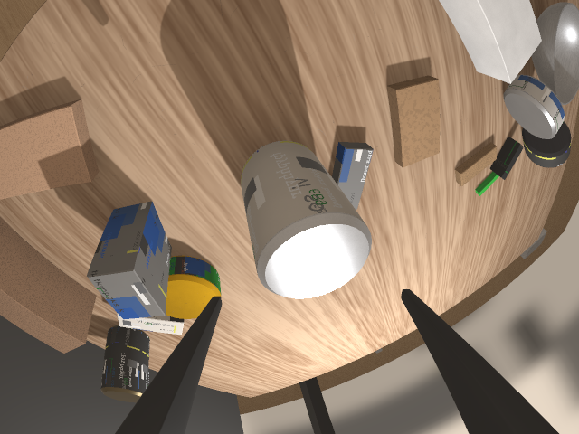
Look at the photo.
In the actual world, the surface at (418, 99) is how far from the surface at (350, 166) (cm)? around 9 centimeters
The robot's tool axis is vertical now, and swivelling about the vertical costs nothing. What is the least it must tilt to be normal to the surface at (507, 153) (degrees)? around 90°
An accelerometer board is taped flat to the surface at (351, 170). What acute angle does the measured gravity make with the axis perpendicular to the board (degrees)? around 0°
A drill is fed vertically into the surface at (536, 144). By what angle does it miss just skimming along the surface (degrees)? around 0°
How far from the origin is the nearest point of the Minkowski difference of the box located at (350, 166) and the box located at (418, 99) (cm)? around 3 centimeters
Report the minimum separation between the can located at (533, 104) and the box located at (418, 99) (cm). around 12 centimeters
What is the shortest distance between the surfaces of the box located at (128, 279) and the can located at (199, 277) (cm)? around 1 centimeter
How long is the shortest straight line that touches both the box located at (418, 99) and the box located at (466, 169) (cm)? around 6 centimeters
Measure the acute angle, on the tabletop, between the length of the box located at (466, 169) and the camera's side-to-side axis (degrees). around 32°
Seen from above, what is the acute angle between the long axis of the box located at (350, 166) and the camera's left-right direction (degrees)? around 85°
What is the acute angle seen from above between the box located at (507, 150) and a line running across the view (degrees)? around 69°
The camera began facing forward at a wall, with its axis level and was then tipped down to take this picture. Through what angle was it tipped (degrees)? around 49°
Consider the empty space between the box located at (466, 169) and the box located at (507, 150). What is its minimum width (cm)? around 2 centimeters
